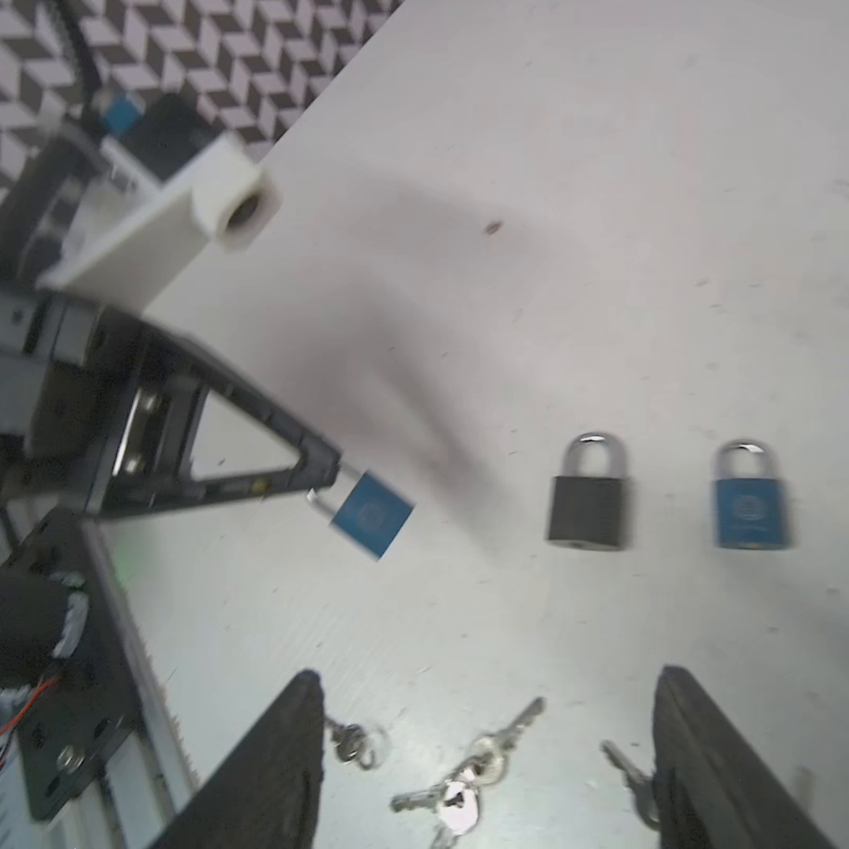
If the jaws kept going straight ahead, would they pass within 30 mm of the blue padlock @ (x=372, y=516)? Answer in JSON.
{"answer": false}
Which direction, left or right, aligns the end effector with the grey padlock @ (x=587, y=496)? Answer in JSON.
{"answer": "right"}
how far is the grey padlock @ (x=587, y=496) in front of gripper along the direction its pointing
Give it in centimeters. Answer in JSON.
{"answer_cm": 12.6}
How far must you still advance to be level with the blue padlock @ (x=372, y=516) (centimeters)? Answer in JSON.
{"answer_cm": 10.3}
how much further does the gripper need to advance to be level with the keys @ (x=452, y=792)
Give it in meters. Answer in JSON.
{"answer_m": 0.061}
